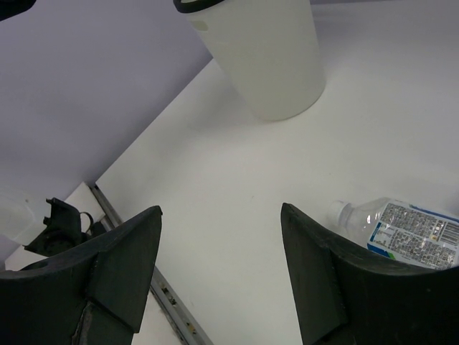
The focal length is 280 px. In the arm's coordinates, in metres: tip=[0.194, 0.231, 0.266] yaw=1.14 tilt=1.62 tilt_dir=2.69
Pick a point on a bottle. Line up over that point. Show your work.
Bottle: pixel (410, 233)
Where the gripper would land: (328, 325)
Error right in the picture ≈ 0.105 m
Error up in the picture ≈ 0.050 m
Picture right, in the arm's axes = (cos(yaw), sin(yaw)) = (cos(1.14), sin(1.14)) = (0.418, 0.909)
Picture up, in the arm's axes = (-sin(yaw), cos(yaw)) = (-0.909, 0.418)
Move = error right × picture right + error up × picture up = 0.105 × (0.418, 0.909) + 0.050 × (-0.909, 0.418) = (-0.002, 0.116) m
Goal = tip + move = (0.194, 0.231) + (-0.002, 0.116) = (0.192, 0.347) m
Length of the move = √((-0.002)² + 0.116²) = 0.116 m
Already lined up (within 0.02 m)? 0.116 ≥ 0.02, so no
